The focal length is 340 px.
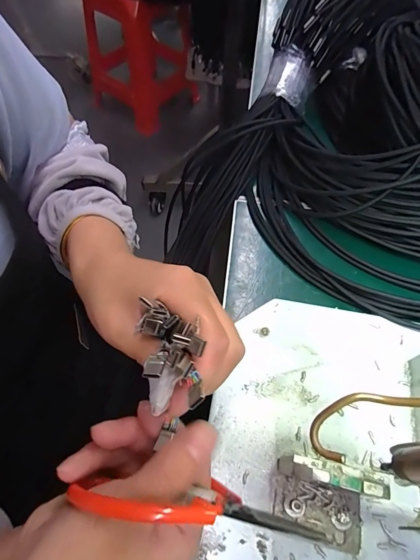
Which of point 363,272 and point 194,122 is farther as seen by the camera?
point 194,122

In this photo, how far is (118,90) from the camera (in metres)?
1.532

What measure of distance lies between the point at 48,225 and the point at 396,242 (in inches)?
11.24

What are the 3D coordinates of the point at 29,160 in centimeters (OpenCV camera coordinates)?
(-14.0, -9.0, 25.7)

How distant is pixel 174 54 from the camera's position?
62.44 inches

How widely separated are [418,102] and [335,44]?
13.0 centimetres

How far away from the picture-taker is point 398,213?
0.951 ft

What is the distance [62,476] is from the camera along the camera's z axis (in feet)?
0.486

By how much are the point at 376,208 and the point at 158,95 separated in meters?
1.494

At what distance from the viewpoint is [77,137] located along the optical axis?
301 mm

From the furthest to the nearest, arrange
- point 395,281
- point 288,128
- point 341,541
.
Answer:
point 288,128 > point 395,281 > point 341,541

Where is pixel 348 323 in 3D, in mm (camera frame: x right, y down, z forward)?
(106, 35, 267)

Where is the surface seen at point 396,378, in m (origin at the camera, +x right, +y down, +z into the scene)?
(0.131, 0.072, 0.246)

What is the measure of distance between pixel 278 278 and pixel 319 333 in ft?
0.205

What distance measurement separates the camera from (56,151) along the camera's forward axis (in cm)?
28.2

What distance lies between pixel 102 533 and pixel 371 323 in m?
0.227

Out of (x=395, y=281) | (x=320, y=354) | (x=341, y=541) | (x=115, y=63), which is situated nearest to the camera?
(x=341, y=541)

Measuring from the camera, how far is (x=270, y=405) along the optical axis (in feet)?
0.762

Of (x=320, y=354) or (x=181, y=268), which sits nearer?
(x=181, y=268)

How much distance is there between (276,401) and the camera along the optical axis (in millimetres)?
234

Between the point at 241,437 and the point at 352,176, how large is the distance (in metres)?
0.232

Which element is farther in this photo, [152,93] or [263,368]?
[152,93]

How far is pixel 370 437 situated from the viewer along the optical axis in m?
0.225
